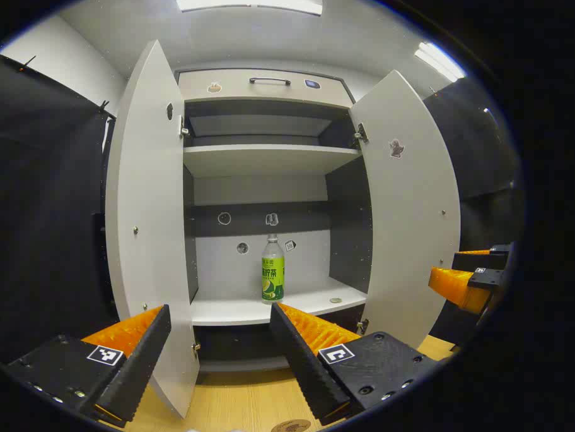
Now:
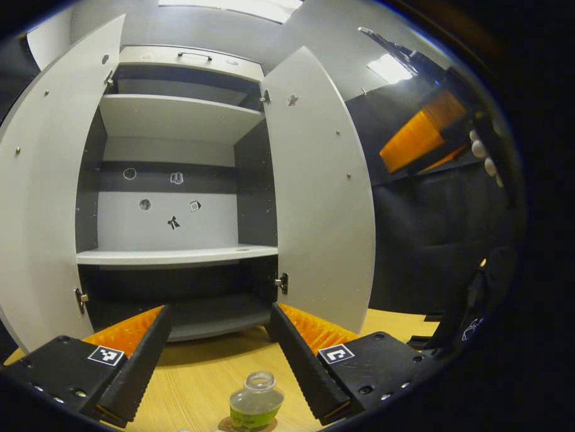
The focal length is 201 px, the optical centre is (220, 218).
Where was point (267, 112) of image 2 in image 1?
[364, 150]
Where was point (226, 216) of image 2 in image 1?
[320, 253]
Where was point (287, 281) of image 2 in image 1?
[367, 325]
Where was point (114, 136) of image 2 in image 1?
[200, 177]
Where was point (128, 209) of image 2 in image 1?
[226, 253]
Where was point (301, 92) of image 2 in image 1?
[402, 135]
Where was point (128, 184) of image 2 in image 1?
[223, 228]
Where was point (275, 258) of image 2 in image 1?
[362, 306]
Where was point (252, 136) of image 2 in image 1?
[347, 169]
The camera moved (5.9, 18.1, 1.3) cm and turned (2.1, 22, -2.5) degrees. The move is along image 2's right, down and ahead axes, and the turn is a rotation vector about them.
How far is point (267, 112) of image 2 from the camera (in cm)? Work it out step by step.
Match in image 1: (364, 150)
Lens distortion: too large to triangulate
Estimated depth ≈ 49.5 cm
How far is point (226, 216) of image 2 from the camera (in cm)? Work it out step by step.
Match in image 1: (320, 253)
Lens distortion: too large to triangulate
Estimated depth ≈ 71.5 cm
